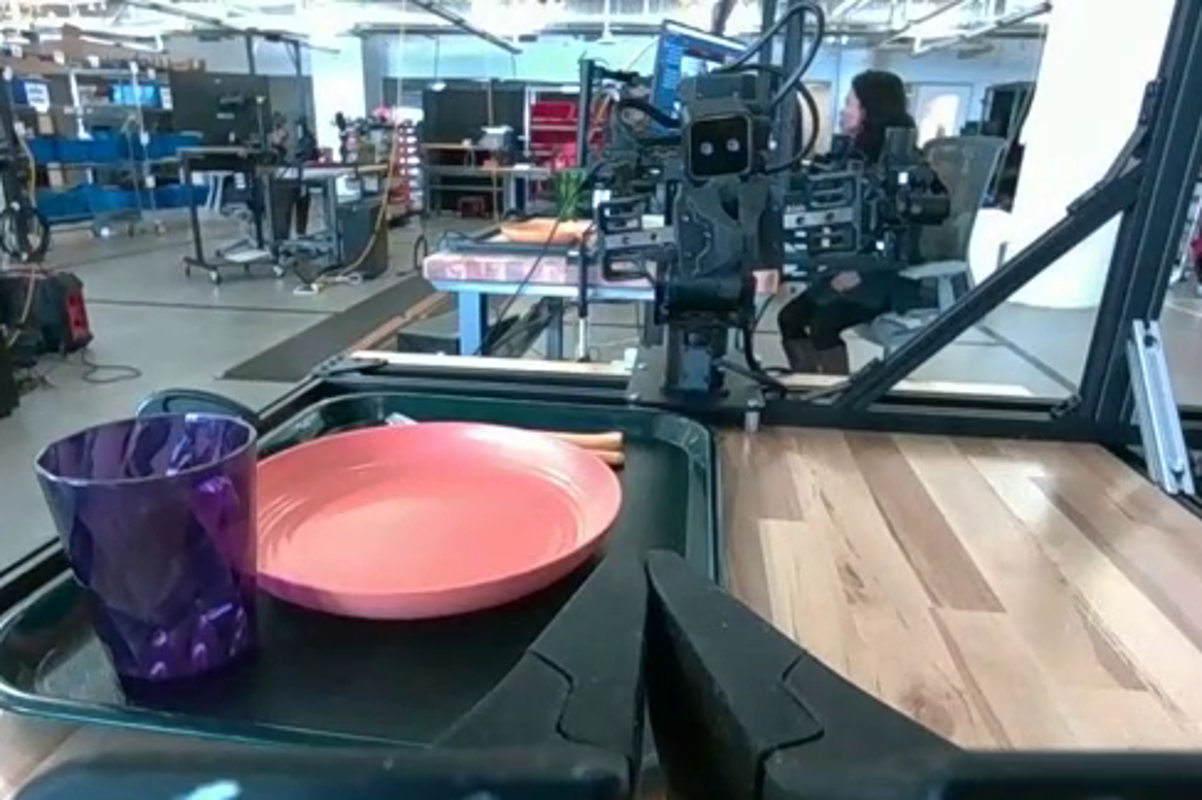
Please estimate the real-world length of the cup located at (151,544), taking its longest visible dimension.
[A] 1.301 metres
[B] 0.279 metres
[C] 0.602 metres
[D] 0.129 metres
D
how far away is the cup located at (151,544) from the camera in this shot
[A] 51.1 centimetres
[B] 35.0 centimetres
B
